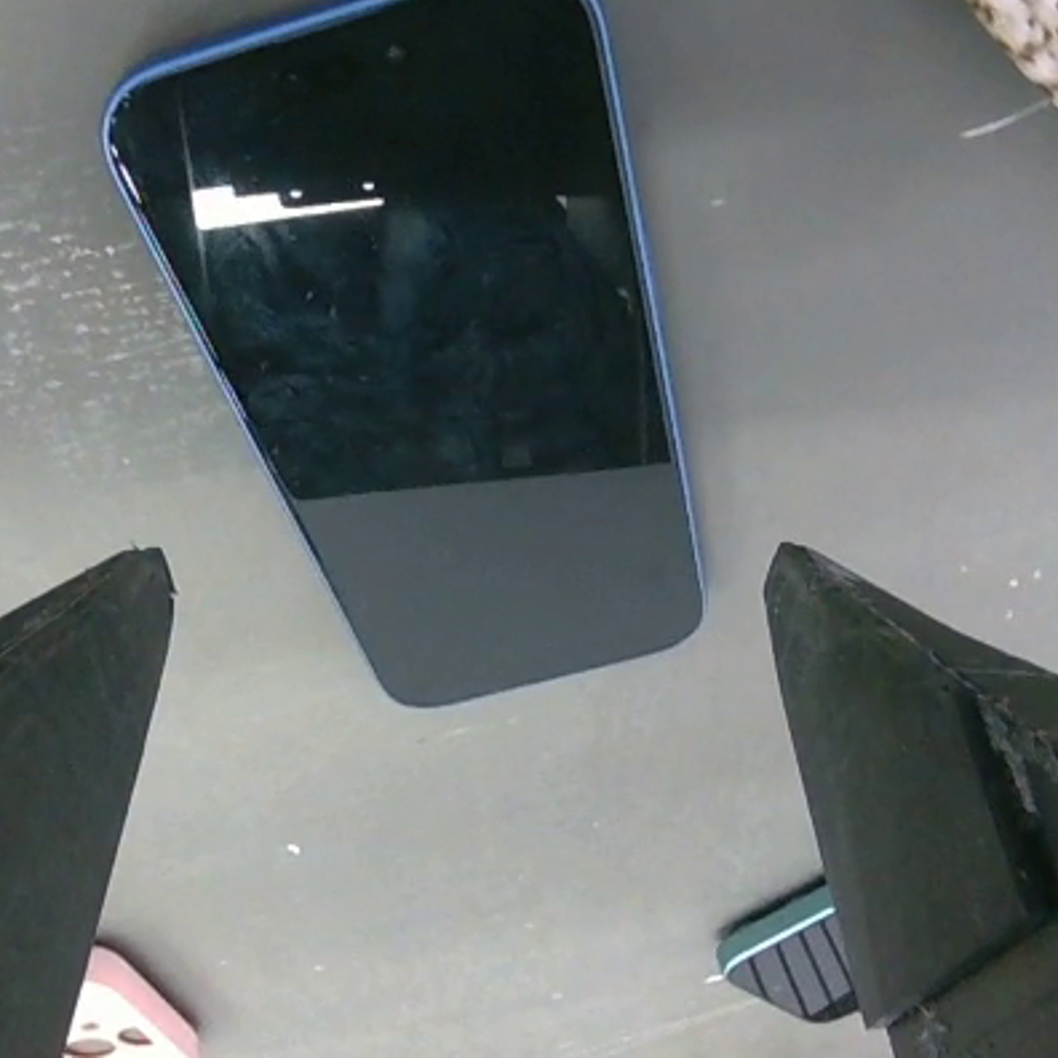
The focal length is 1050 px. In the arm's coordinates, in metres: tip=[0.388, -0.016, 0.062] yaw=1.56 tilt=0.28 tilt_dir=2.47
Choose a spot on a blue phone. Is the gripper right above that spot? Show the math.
Blue phone: pixel (375, 183)
Going straight down, the gripper lands at: (421, 395)
Gap right in the picture ≈ -0.006 m
Gap up in the picture ≈ 0.040 m
Picture right, in the arm's axes = (cos(yaw), sin(yaw)) = (cos(1.56), sin(1.56)) = (0.011, 1.000)
Picture up, in the arm's axes = (-sin(yaw), cos(yaw)) = (-1.000, 0.011)
Move = gap right × picture right + gap up × picture up = -0.006 × (0.011, 1.000) + 0.040 × (-1.000, 0.011) = (-0.040, -0.006) m
Goal = tip + move = (0.388, -0.016) + (-0.040, -0.006) = (0.348, -0.022) m
Length of the move = √((-0.040)² + (-0.006)²) = 0.040 m
Lined up (within 0.02 m)? 0.040 ≥ 0.02, so no
